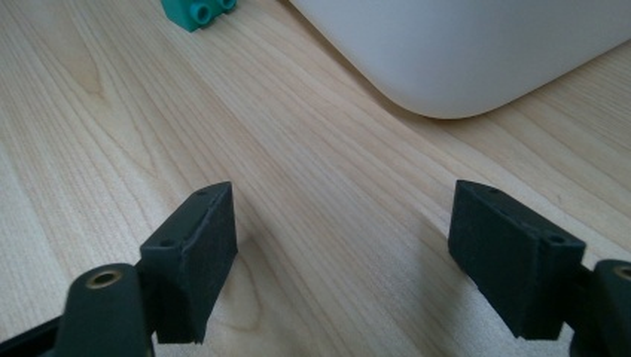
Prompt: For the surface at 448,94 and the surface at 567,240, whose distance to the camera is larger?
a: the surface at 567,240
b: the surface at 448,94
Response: b

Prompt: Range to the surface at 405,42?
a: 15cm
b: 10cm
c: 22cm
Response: b

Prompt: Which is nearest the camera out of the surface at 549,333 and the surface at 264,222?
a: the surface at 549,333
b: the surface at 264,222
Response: a

